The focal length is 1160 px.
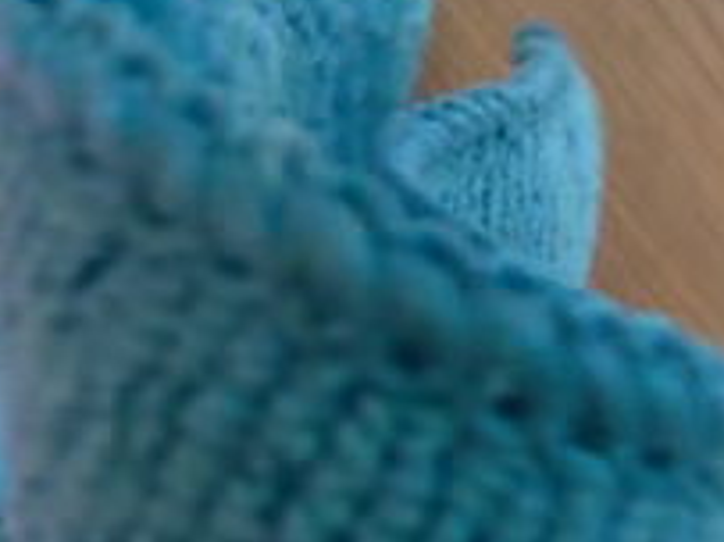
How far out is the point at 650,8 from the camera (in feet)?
1.177

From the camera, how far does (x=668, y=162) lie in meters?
0.353

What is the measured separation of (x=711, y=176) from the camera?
360mm

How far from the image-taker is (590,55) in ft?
1.131

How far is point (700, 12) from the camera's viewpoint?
0.369 m

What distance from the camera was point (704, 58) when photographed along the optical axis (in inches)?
14.42

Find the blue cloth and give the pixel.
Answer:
[333, 529]

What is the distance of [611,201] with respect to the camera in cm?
34.0
